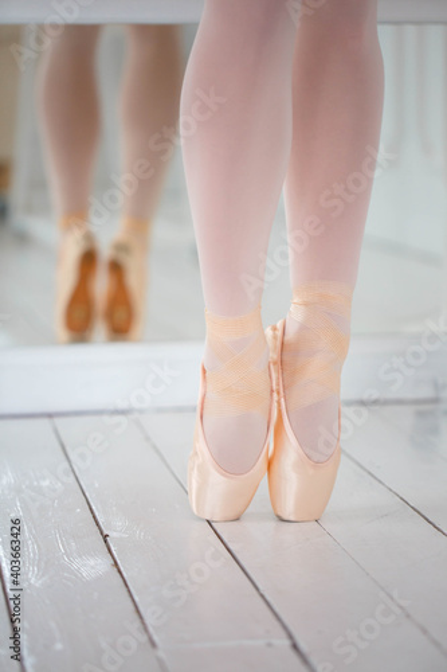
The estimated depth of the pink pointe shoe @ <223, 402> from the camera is 4 ft.
